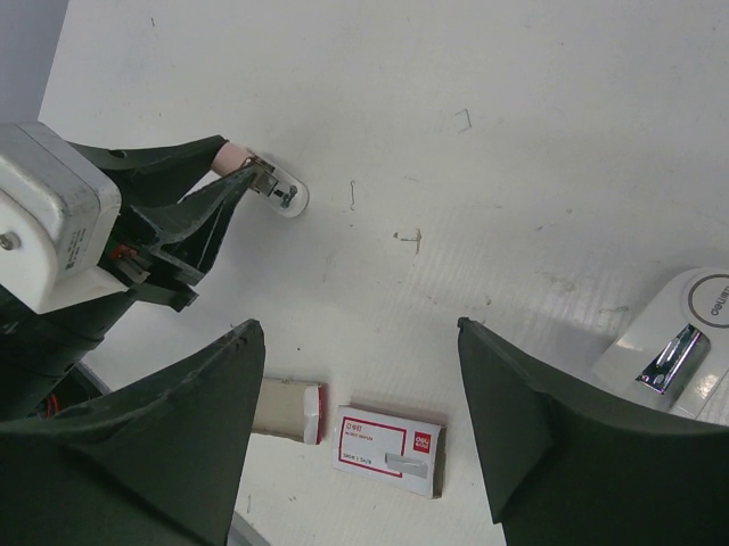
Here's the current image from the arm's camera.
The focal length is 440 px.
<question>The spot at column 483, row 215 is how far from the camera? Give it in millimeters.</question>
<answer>around 251 mm</answer>
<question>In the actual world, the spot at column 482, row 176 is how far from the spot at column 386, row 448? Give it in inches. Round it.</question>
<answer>around 6 in</answer>
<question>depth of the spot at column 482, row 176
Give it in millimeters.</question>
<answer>around 253 mm</answer>
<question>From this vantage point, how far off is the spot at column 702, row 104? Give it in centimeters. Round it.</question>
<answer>around 20 cm</answer>
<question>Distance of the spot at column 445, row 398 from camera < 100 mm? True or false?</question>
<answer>false</answer>
